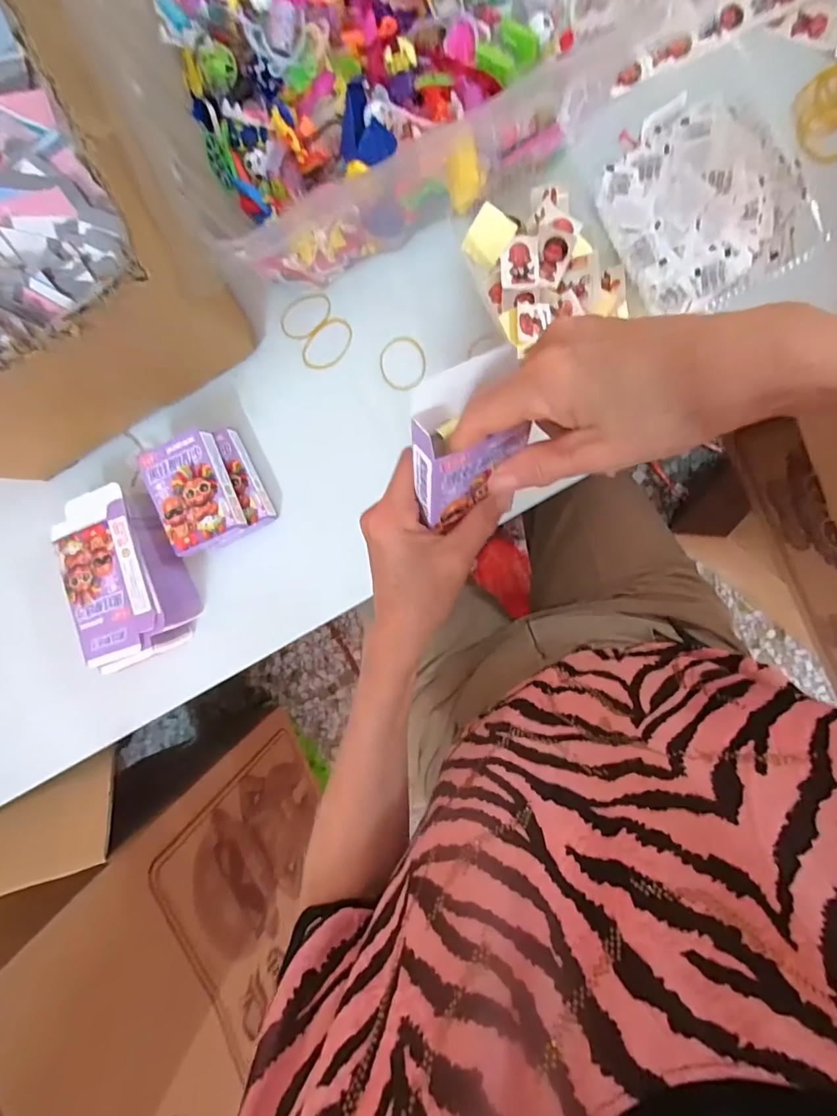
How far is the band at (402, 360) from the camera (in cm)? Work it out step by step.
Edge pixels: (403, 336), (403, 391)
Actual size ≈ 5.0 cm
Size in pixels = 391 − 336 = 55 px
Focal length ≈ 500 px
Depth = focal length × actual size / size in pixels = 500 × 5.0 / 55 = 45.5 cm
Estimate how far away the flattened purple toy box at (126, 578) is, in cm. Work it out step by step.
Edge pixels: (82, 494), (154, 654)
Actual size ≈ 16.2 cm
Size in pixels = √((154 − 82)² + (654 − 494)²) = 175 px
Depth = focal length × actual size / size in pixels = 500 × 16.2 / 175 = 46.3 cm
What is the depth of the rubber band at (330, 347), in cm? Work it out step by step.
Edge pixels: (328, 316), (328, 369)
Actual size ≈ 4.7 cm
Size in pixels = 369 − 316 = 53 px
Depth = focal length × actual size / size in pixels = 500 × 4.7 / 53 = 44.3 cm
